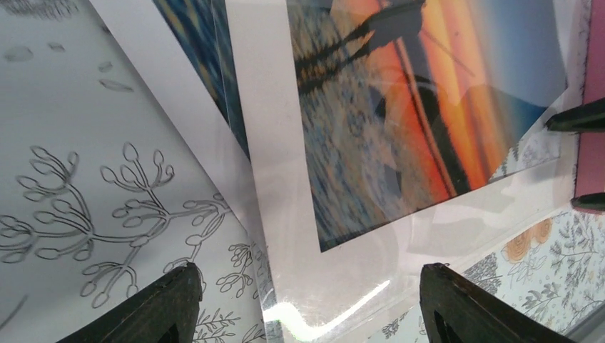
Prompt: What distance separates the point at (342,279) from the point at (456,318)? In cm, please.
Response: roughly 8.4 cm

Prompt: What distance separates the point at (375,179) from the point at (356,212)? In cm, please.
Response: roughly 2.0 cm

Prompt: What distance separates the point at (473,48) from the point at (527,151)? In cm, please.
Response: roughly 10.1 cm

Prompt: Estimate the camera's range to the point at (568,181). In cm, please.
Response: roughly 27.8 cm

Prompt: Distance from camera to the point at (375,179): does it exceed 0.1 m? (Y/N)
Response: Y

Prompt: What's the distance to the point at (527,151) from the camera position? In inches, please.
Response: roughly 9.2 in

